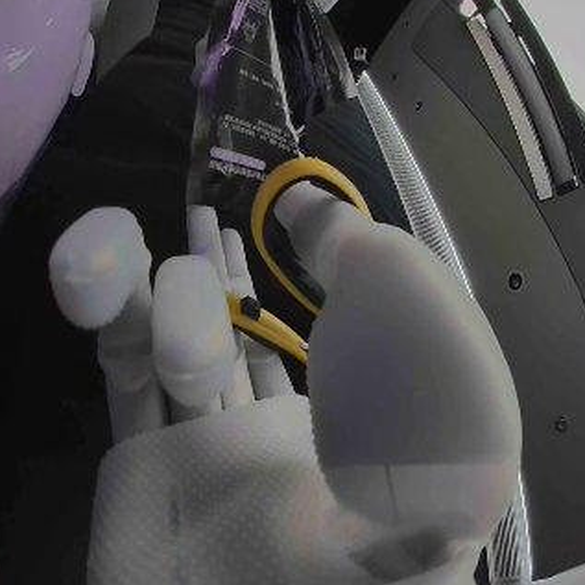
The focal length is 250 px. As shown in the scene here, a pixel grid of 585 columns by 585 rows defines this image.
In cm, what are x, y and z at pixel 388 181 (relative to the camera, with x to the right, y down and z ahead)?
(70.9, -65.5, 167.8)

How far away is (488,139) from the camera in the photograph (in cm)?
115.4

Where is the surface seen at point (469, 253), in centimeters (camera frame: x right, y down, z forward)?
(102.8, -17.2, 121.1)

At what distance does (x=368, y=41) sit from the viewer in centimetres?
208.6

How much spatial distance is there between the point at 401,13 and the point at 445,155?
183.0 cm

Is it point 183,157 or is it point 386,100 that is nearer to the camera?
point 183,157

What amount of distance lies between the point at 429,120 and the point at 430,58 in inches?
23.67

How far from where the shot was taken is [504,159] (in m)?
1.061

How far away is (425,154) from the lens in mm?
1533

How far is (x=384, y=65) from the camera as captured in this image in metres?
1.992

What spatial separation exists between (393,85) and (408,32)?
0.631m

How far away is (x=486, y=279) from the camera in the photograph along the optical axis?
3.646 ft

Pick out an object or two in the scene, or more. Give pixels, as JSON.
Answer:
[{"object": "packet", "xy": [242, 113]}]

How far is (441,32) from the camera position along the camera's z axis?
148.6 cm

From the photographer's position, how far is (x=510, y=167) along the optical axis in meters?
1.032

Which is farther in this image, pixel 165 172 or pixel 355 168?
pixel 355 168

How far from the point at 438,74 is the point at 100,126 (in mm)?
2256

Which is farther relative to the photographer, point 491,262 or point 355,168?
point 355,168
